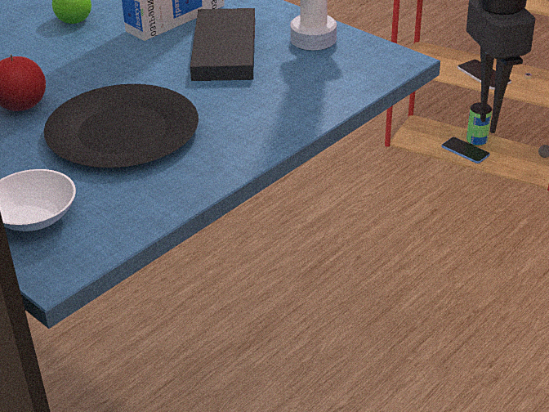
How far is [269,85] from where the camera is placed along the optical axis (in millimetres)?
1462

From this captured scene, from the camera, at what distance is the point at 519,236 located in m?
2.606

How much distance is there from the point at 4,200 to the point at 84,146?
158 mm

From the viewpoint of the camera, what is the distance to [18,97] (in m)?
1.373

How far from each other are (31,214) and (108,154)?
15.6 cm

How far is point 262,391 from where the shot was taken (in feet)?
7.160

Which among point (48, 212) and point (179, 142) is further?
point (179, 142)

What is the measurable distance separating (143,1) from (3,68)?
286 millimetres

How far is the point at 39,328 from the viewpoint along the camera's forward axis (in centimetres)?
235.8

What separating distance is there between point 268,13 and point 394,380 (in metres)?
0.966

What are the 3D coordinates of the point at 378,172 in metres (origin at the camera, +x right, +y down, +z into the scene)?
(0.315, -0.103, 2.860)

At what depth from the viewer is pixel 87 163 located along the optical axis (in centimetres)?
127.8

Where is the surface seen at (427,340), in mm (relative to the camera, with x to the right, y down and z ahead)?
(373, 327, 2301)

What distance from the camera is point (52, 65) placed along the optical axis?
5.005ft

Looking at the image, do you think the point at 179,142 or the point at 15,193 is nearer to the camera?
the point at 15,193

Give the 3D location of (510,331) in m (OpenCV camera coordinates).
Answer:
(0.577, 0.307, 2.320)

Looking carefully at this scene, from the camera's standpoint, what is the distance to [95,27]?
1630 millimetres

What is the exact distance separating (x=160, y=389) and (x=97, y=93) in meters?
0.970

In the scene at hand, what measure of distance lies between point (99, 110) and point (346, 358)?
3.557 feet

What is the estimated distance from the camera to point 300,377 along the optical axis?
2214mm
